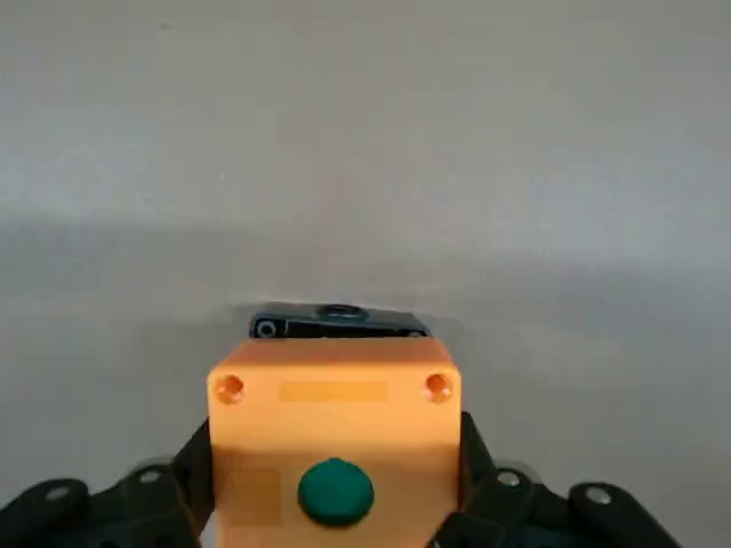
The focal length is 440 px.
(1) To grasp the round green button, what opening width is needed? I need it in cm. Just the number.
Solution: 2
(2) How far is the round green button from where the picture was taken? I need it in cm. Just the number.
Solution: 12
